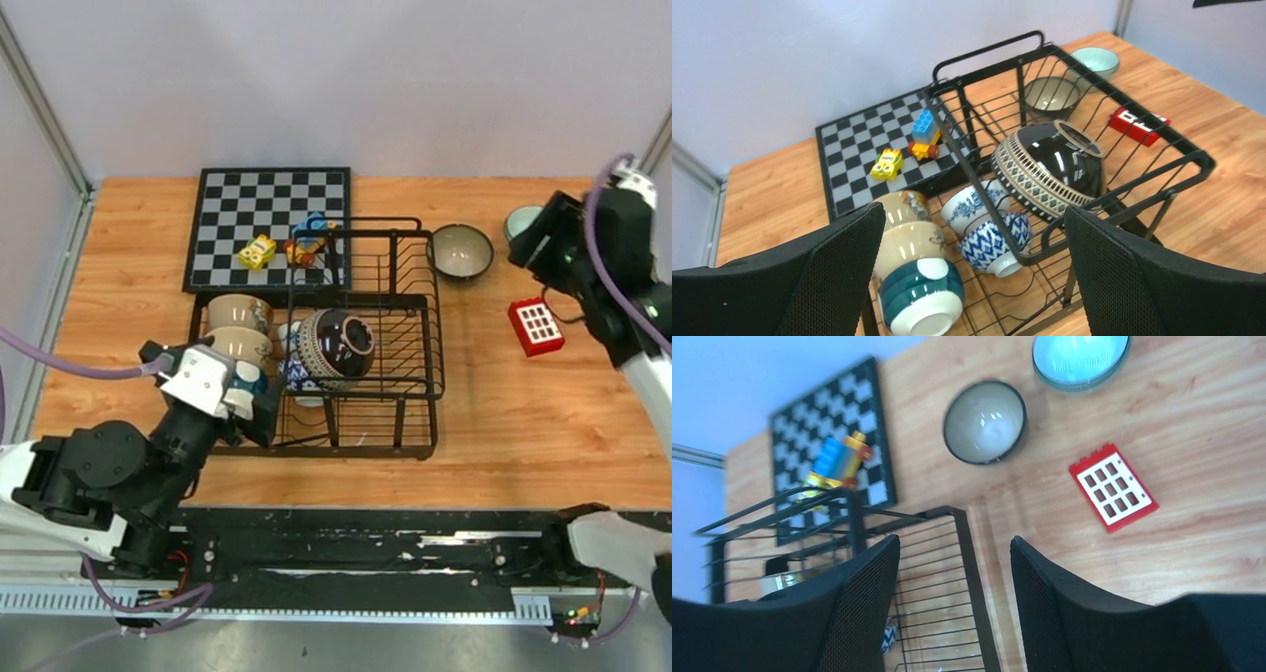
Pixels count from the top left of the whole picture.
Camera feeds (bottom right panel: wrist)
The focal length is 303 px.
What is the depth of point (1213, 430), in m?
0.362
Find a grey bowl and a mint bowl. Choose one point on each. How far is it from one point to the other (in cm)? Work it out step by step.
Grey bowl: pixel (984, 423), depth ≈ 46.9 cm
Mint bowl: pixel (1081, 357), depth ≈ 38.8 cm
Offset in the image plane ≈ 13.7 cm
Depth offset = 46.9 − 38.8 = 8.1 cm
Straight-line distance = √(offset in the image plane² + depth offset²) = √(13.7² + 8.1²) = 15.9 cm
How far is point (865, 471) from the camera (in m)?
0.560
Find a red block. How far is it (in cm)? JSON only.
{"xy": [1114, 486], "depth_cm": 36.9}
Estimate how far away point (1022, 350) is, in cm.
48.7
